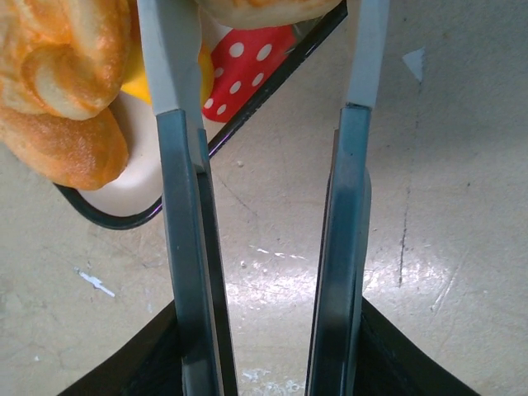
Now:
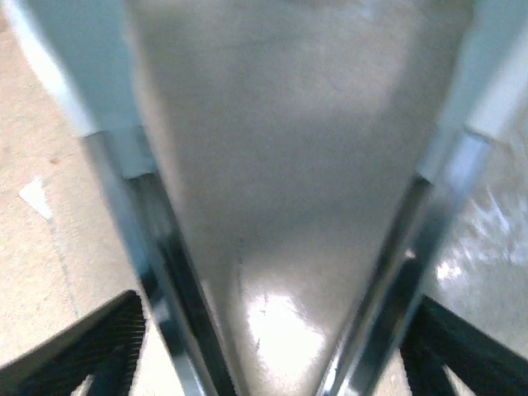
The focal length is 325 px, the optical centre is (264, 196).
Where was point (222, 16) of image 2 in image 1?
out of view
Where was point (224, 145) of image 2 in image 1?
out of view
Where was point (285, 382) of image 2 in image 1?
out of view
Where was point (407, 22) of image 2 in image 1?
out of view
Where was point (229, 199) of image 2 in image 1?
out of view
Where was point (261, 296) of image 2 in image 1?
out of view
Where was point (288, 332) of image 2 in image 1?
out of view
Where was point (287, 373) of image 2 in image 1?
out of view
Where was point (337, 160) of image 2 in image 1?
out of view
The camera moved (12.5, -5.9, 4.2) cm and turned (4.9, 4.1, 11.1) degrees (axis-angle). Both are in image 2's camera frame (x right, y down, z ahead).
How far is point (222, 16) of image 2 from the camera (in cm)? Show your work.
Same point in image 1: out of view, so can't triangulate
Estimated depth ≈ 8.9 cm
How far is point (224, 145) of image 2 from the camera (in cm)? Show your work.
Same point in image 1: out of view, so can't triangulate
Estimated depth ≈ 9.5 cm
